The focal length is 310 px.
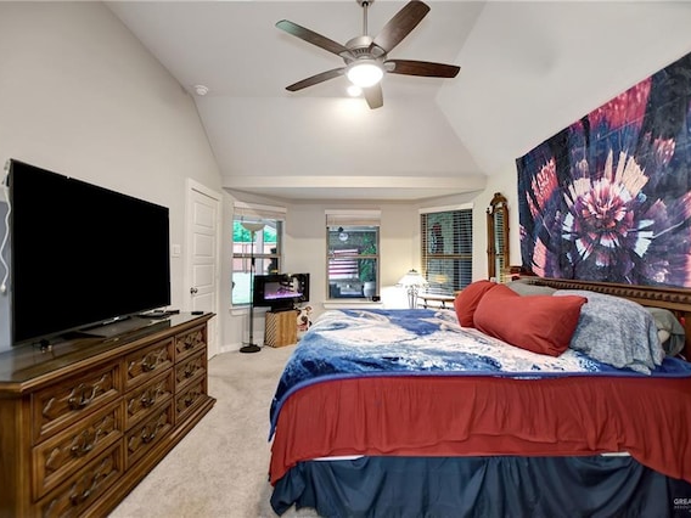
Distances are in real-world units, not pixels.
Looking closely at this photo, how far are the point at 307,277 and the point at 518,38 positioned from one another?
402 cm

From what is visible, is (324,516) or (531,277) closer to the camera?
(324,516)

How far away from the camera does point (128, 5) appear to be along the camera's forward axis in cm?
233

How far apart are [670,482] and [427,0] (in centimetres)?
324

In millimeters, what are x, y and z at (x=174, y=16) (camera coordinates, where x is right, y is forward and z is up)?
(-1315, 2425, 1871)

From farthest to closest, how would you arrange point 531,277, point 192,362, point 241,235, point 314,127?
point 241,235
point 314,127
point 531,277
point 192,362

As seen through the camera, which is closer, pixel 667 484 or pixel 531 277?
pixel 667 484

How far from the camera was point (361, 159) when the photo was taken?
433cm

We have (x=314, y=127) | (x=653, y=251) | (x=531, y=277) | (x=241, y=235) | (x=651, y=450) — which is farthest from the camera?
(x=241, y=235)

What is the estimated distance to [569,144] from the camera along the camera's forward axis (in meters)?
2.58

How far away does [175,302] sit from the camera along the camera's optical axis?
10.7 ft

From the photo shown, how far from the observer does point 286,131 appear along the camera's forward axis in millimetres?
3962

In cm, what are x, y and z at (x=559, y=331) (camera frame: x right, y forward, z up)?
(118, 167, -40)

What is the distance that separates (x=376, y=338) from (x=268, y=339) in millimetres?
3116

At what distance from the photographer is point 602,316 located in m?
1.65

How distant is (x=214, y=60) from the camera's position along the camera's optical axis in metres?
2.94

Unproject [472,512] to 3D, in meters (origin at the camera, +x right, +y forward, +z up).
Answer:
(0.61, 1.46, -1.21)

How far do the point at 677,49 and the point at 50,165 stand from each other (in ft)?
12.1

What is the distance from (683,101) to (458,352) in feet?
6.05

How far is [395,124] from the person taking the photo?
12.8ft

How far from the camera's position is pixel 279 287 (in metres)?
4.86

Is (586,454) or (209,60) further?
(209,60)

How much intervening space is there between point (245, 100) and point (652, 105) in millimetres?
3633
